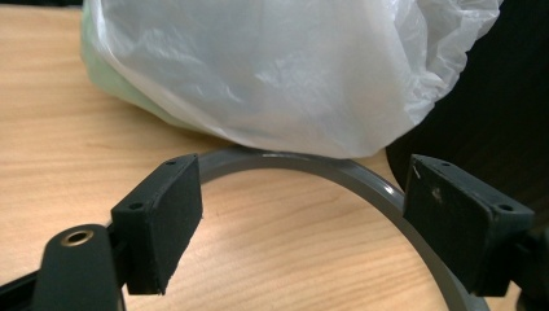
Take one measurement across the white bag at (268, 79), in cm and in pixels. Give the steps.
True size ~ 25.7 cm
Endpoints: (91, 79), (457, 79)
Size in the image = 457 - 91 = 366 px
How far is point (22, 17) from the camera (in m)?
0.315
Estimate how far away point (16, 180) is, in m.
0.194
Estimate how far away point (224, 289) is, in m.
0.178
